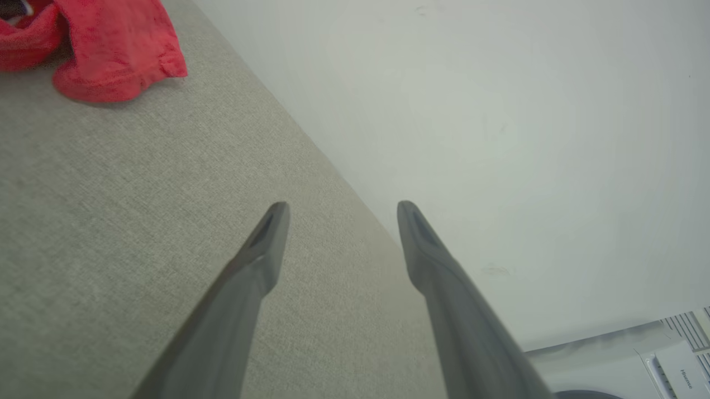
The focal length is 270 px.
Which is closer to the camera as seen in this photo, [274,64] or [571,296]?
[274,64]

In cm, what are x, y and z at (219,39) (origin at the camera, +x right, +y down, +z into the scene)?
(-18.0, -21.3, 34.7)

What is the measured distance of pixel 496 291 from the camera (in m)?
0.89

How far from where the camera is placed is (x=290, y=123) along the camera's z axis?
39.9 centimetres

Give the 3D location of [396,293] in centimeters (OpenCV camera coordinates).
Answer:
(6.2, 14.0, 41.1)

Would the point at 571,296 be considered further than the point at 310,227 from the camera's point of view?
Yes

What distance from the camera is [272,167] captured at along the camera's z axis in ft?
0.98

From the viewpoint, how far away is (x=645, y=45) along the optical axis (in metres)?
0.47

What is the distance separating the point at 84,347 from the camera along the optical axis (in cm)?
12.5

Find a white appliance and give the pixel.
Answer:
(639, 361)

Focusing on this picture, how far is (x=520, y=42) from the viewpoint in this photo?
0.50 m

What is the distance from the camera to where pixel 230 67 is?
33.2 centimetres

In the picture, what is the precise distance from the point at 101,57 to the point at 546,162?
0.76 m

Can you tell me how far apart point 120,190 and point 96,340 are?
0.09 metres

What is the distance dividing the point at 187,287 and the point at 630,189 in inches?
36.52

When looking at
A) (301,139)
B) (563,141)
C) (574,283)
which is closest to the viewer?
(301,139)

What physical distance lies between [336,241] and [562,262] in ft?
2.61

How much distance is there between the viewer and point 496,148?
2.024 ft
